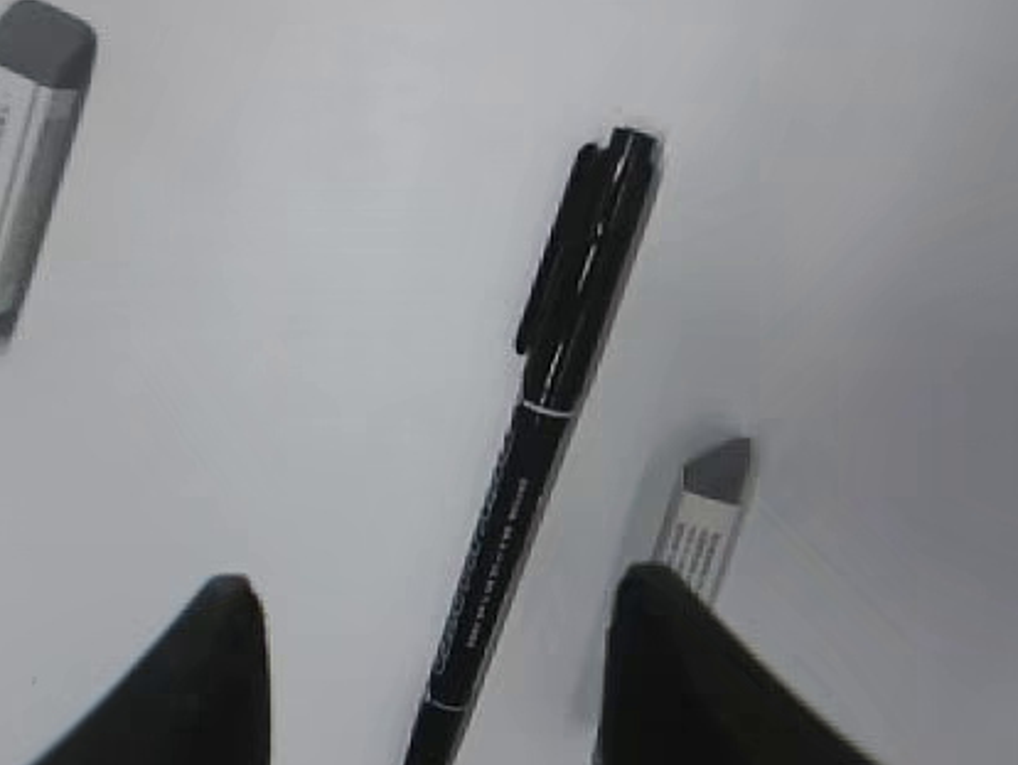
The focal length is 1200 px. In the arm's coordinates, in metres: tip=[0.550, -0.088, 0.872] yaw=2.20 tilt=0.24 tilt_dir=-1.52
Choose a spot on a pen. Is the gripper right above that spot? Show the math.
Pen: at (596, 229)
Where the gripper would land: (536, 405)
Offset right in the picture ≈ 0.009 m
Offset up in the picture ≈ 0.031 m
Picture right, in the arm's axes = (cos(yaw), sin(yaw)) = (cos(2.20), sin(2.20)) = (-0.589, 0.808)
Picture up, in the arm's axes = (-sin(yaw), cos(yaw)) = (-0.808, -0.589)
Move = offset right × picture right + offset up × picture up = 0.009 × (-0.589, 0.808) + 0.031 × (-0.808, -0.589) = (-0.030, -0.011) m
Goal = tip + move = (0.550, -0.088) + (-0.030, -0.011) = (0.520, -0.099) m
Length of the move = √((-0.030)² + (-0.011)²) = 0.032 m
Lined up (within 0.02 m)? 0.032 ≥ 0.02, so no
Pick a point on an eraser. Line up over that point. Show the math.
Eraser: at (33, 70)
Where the gripper would land: (536, 405)
Offset right in the picture ≈ -0.090 m
Offset up in the picture ≈ 0.055 m
Picture right, in the arm's axes = (cos(yaw), sin(yaw)) = (cos(2.20), sin(2.20)) = (-0.589, 0.808)
Picture up, in the arm's axes = (-sin(yaw), cos(yaw)) = (-0.808, -0.589)
Move = offset right × picture right + offset up × picture up = -0.090 × (-0.589, 0.808) + 0.055 × (-0.808, -0.589) = (0.009, -0.105) m
Goal = tip + move = (0.550, -0.088) + (0.009, -0.105) = (0.559, -0.193) m
Length of the move = √(0.009² + (-0.105)²) = 0.105 m
Lined up before the move (within 0.02 m)? 0.105 ≥ 0.02, so no
